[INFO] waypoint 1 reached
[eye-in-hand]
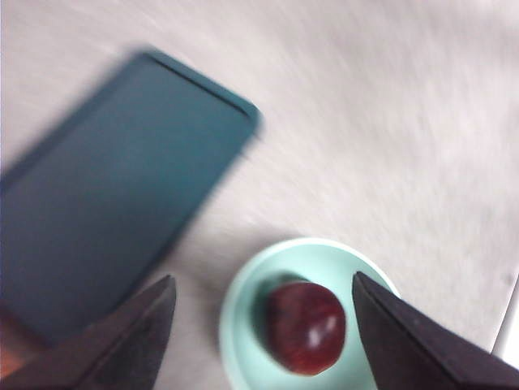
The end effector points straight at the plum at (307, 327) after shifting 25mm to the right and 86mm down.
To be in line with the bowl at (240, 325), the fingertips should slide 19mm to the left.
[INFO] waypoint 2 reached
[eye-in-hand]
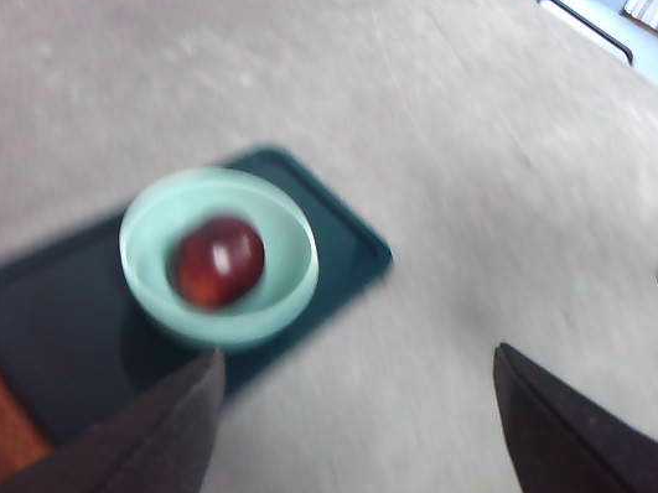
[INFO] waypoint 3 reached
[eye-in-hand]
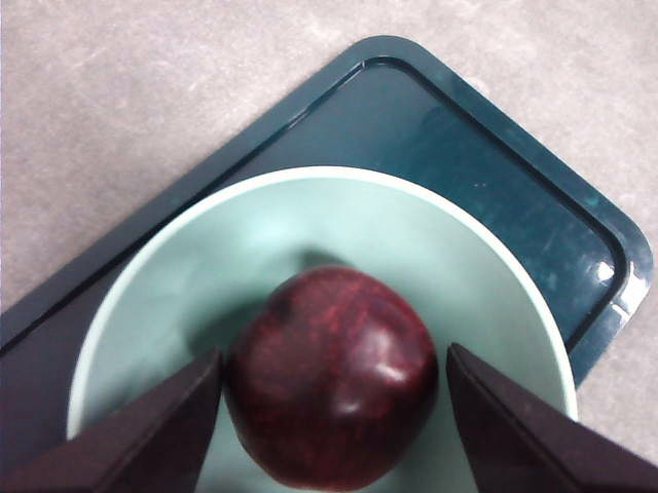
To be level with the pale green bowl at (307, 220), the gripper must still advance 39mm.
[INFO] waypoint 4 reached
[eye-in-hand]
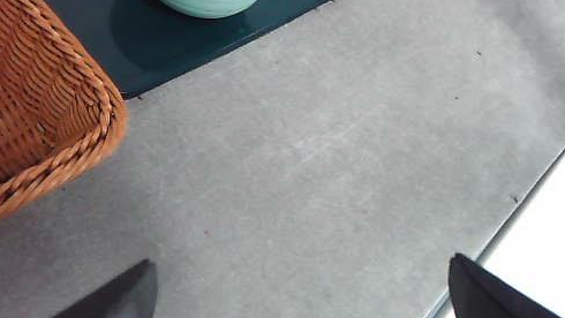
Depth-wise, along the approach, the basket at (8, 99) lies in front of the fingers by 219mm.
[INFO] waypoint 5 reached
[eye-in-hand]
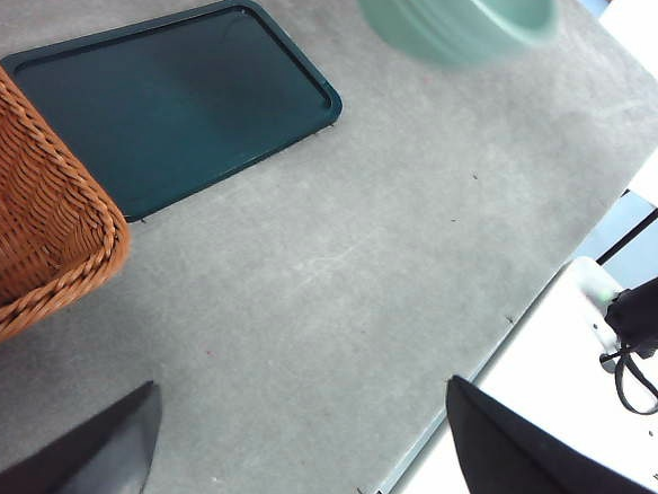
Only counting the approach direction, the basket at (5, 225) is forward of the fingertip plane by 215mm.
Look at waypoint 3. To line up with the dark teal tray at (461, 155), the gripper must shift right.
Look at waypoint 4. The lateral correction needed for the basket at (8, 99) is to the left.
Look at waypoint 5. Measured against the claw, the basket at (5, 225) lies left.
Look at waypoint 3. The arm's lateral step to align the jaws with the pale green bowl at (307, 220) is 10mm to the left.
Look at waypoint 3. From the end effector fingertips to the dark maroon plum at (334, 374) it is 20mm.
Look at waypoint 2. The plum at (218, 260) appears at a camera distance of 352mm.
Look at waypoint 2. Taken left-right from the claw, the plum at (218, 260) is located 90mm to the left.
